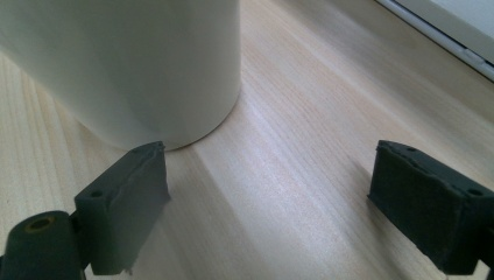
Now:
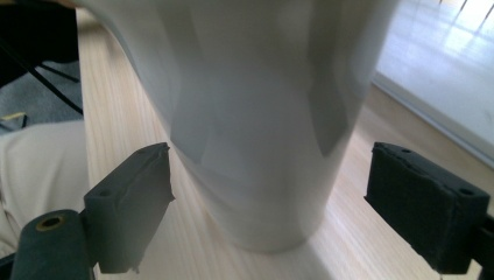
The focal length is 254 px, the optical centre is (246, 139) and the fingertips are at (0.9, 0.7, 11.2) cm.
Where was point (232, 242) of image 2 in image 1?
[112, 146]
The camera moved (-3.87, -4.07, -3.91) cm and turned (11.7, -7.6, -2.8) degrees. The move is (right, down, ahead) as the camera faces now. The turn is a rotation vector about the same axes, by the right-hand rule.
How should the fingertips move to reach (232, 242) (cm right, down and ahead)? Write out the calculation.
In image 1: (112, 146)
Lens distortion: small
Without the rotation = (112, 146) rotated by (-11.7, 7.6, 2.8) degrees = (149, 191)
Disparity in x = 149 - 232 = -83 px
Pixels from centre = 149 - 246 = -97 px
Depth = (focal length * move right - pixels from centre * move ahead) / disparity = (254 * (-3.87) - (-97) * (-3.91)) / (-83) = (-982.98 - 379.27) / (-83) = -1362.25 / (-83) = 16.4 cm
Right of the camera = (x - centre x) * depth / focal length = (232 - 246) * 16.4 / 254 = -0.9 cm
Down from the camera = (y - centre y) * depth / focal length = (242 - 139) * 16.4 / 254 = 6.7 cm
Offset = (right, down, depth) - fingertips = (-0.9, 6.7, 16.4) - (0.9, 0.7, 11.2) = (-1.8, 6.0, 5.2) cm
Is that point where the fingertips would close? no
